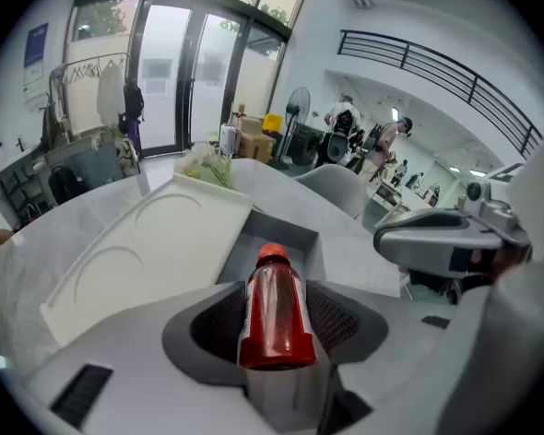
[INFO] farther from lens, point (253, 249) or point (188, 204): point (253, 249)
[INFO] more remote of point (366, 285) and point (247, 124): point (247, 124)
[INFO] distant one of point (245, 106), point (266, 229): point (245, 106)
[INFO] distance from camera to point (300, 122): 101.6 inches
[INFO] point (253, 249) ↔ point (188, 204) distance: 4.7 inches
